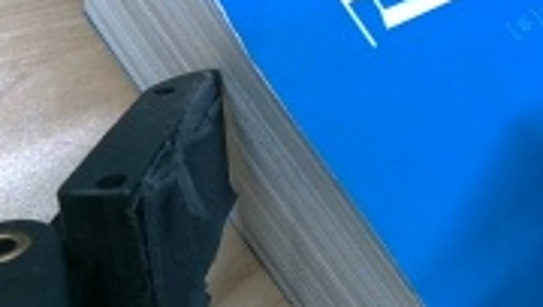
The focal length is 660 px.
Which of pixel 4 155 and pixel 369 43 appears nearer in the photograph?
pixel 369 43

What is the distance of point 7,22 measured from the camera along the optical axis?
0.432ft

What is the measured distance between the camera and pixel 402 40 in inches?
3.99

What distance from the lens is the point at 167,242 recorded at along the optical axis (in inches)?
3.02

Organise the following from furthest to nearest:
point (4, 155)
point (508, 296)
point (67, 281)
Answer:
point (4, 155)
point (508, 296)
point (67, 281)

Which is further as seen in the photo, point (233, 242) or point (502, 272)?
point (233, 242)

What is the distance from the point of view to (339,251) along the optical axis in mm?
97

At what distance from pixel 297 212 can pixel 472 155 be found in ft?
0.092

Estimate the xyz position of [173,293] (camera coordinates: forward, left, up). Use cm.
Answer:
(7.8, 1.1, -1.6)

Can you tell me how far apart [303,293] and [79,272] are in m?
0.049

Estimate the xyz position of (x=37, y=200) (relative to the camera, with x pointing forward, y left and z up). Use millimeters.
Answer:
(118, 39, -8)

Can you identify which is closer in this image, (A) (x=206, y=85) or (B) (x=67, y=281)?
(B) (x=67, y=281)

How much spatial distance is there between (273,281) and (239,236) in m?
0.010

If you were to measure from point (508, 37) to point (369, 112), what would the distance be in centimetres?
3.2

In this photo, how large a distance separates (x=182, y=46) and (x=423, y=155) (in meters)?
0.040

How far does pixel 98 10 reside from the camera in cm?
13.0

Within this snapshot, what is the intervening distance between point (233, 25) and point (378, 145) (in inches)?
1.05

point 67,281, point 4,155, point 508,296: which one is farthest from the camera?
point 4,155

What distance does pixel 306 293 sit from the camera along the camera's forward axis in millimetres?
112

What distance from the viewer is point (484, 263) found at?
0.090 metres

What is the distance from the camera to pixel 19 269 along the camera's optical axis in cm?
6.9

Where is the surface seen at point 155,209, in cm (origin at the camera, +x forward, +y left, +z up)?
(7.3, 1.2, -0.6)

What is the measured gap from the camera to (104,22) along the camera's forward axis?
13.0cm
